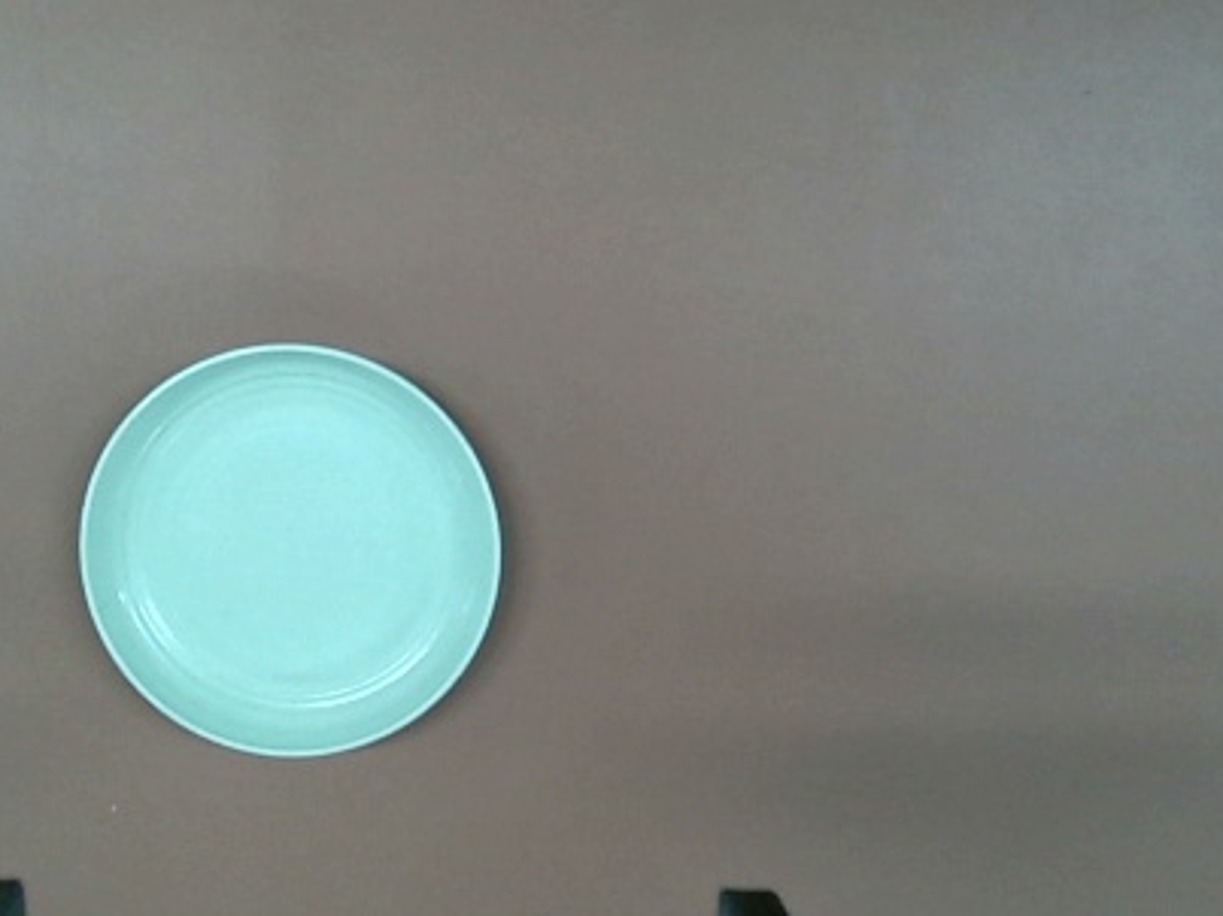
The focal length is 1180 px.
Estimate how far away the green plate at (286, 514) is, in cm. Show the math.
True size ≈ 19.8 cm
Edge pixels: (80, 550), (499, 550)
Size in pixels = 499 − 80 = 419 px
Depth = focal length × true size / size in pixels = 1180 × 19.8 / 419 = 55.8 cm
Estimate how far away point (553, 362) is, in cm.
56.5
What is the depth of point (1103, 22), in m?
0.539
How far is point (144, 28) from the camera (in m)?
0.547
